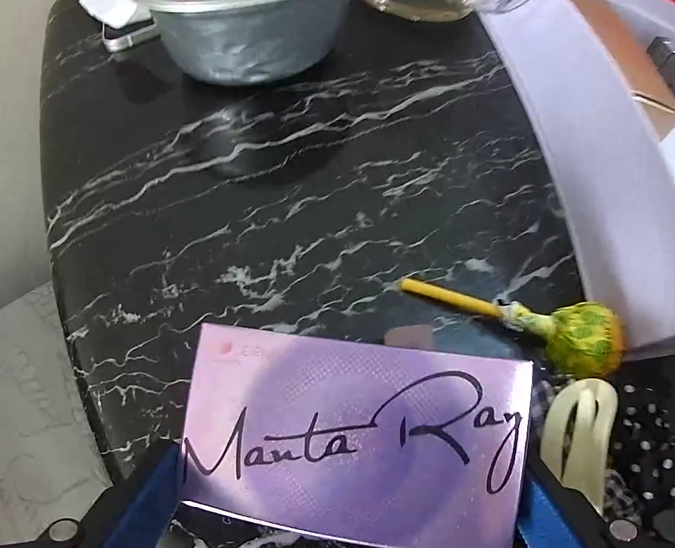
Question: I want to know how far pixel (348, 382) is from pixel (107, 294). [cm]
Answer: Best guess: 9.2 centimetres.

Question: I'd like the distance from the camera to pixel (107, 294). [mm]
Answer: About 129 millimetres.

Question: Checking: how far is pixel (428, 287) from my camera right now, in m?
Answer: 0.130 metres.

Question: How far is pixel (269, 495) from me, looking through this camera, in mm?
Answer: I'd estimate 89 millimetres.

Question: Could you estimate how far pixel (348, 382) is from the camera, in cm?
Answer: Estimated at 9.6 centimetres.

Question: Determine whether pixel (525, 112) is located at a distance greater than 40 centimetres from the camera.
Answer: no

